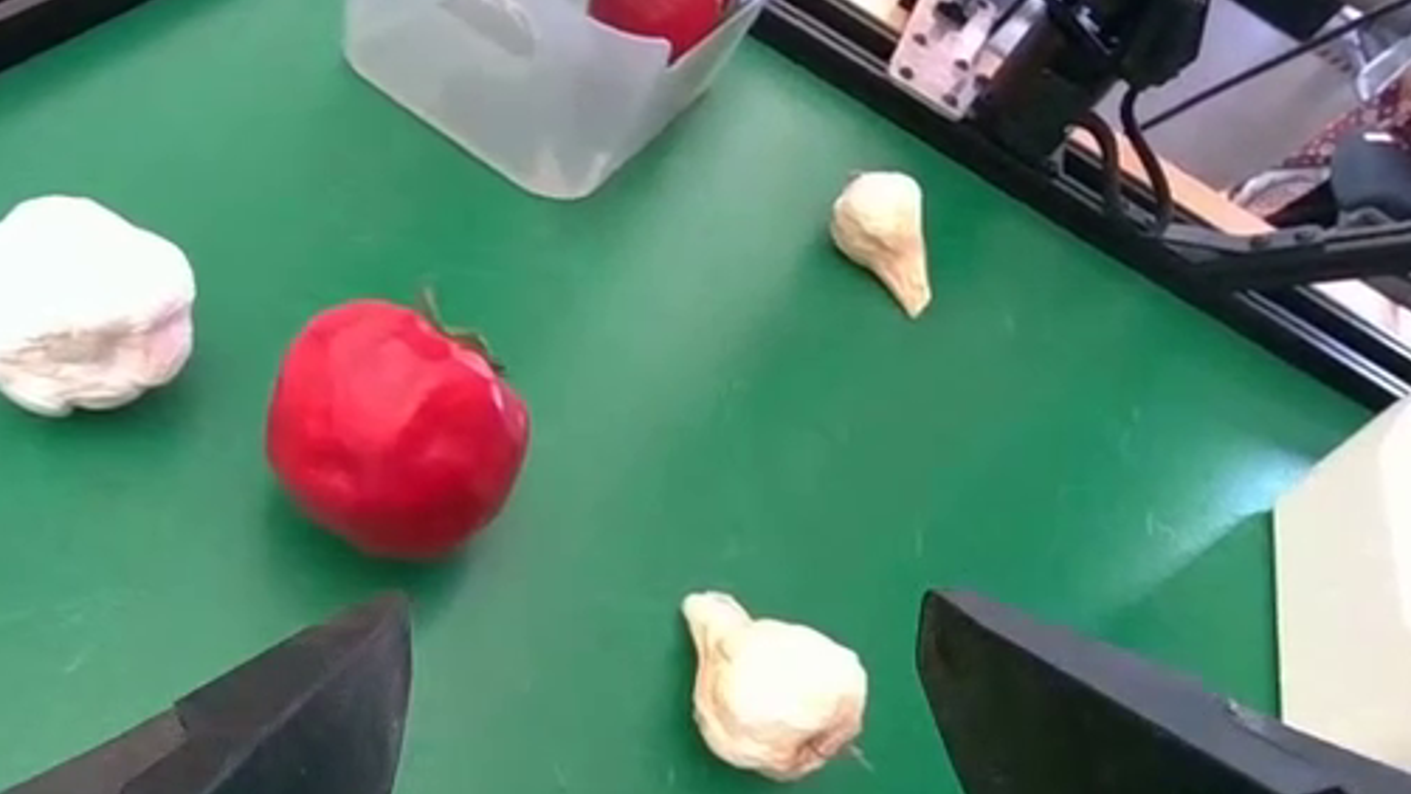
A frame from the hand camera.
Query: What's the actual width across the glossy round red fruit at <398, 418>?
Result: 66 millimetres
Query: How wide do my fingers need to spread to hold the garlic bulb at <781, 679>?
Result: 47 millimetres
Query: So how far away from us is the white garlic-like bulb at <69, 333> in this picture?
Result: 229 millimetres
